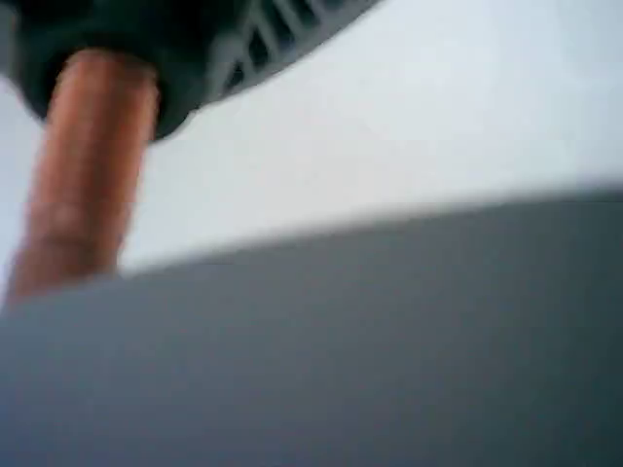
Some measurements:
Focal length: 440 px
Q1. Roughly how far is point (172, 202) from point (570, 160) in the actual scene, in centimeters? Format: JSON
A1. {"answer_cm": 27.7}

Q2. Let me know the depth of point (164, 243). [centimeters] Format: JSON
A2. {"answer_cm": 29.1}

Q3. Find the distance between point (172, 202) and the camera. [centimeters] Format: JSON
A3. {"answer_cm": 31.8}

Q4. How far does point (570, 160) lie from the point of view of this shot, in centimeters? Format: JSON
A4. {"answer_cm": 30.0}

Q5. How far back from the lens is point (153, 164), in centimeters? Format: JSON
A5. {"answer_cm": 35.0}

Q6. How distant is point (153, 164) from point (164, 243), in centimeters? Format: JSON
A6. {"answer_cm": 8.9}

